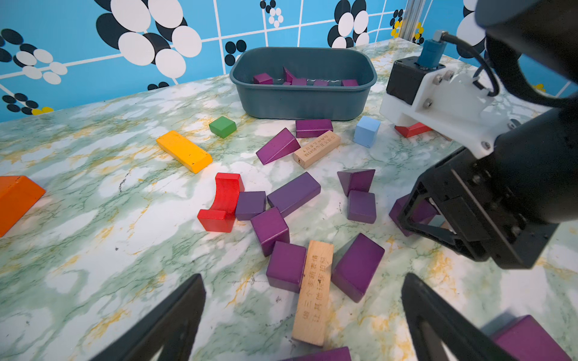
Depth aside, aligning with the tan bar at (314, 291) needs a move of 0.013 meters right and 0.079 meters down.
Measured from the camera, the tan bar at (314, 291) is 0.175 meters away.
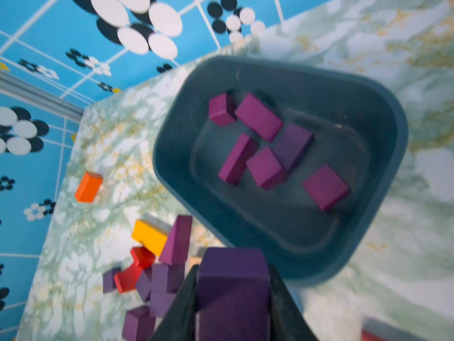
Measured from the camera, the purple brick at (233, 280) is 0.074 meters away.
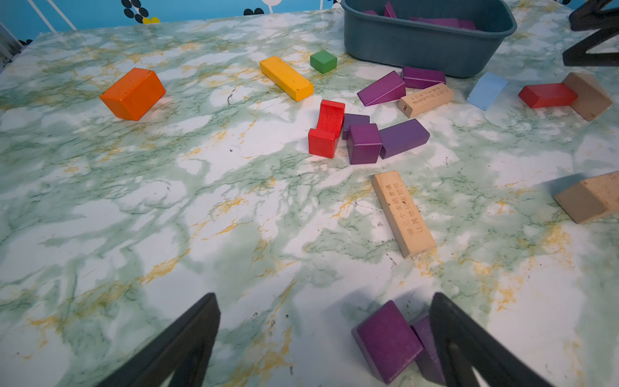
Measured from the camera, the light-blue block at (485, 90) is 0.284 meters away.
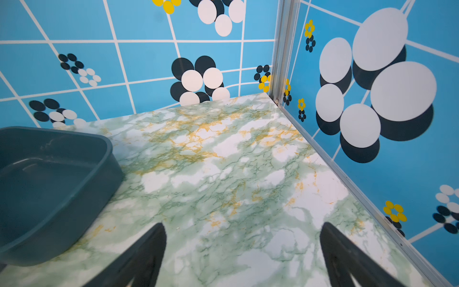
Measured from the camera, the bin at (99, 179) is 0.220 meters away.
